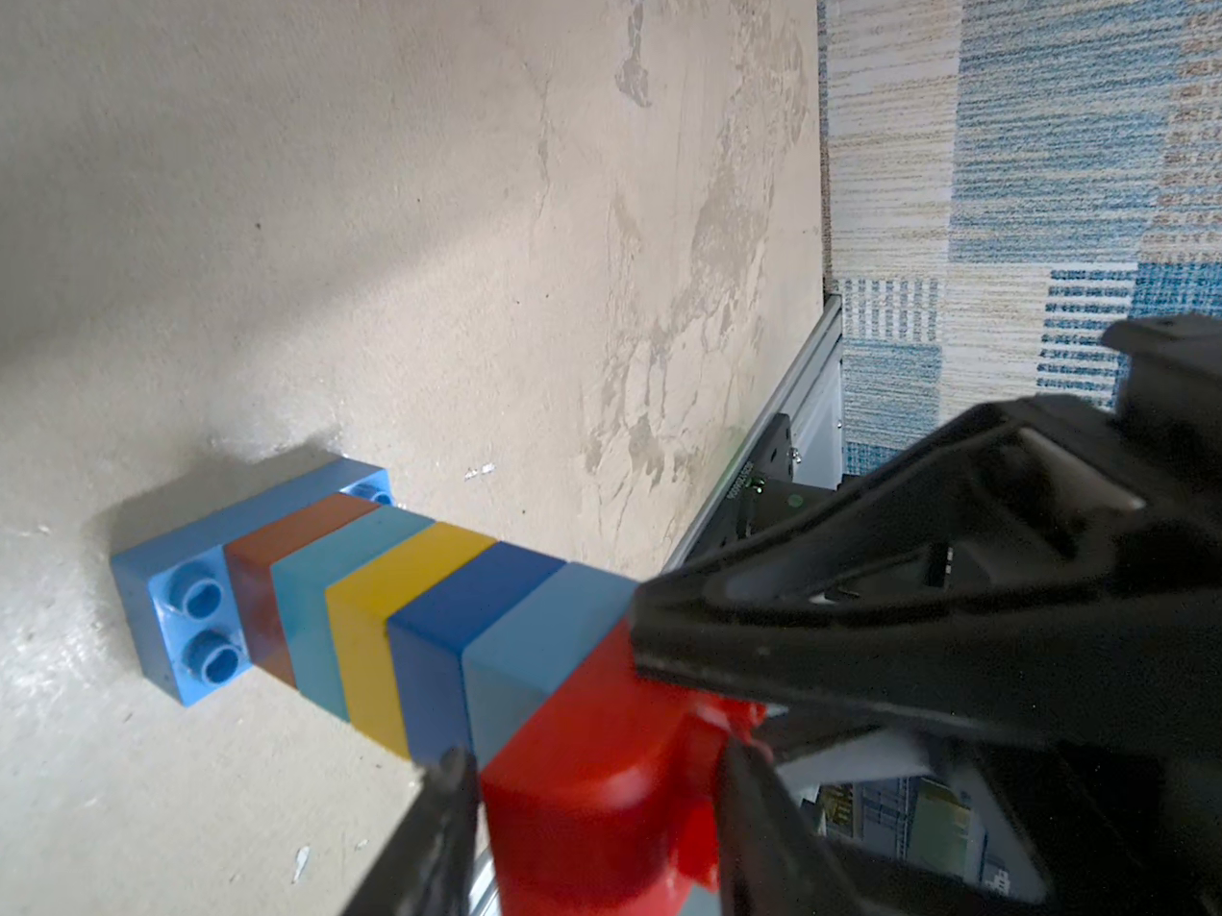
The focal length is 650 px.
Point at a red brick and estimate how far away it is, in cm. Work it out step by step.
Pixel: (589, 813)
Edges: (520, 728), (694, 882)
Apparent span = √((694 − 520)² + (882 − 728)²) = 232 px
Physical span ≈ 3.2 cm
Distance = focal length × physical span / apparent span = 650 × 3.2 / 232 = 9.0 cm
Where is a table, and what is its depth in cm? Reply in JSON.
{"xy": [11, 257], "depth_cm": 12.1}
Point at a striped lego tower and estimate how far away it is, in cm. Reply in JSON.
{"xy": [352, 615], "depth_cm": 13.0}
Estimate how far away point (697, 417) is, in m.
0.39
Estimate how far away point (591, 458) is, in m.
0.30
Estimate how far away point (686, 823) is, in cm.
9.2
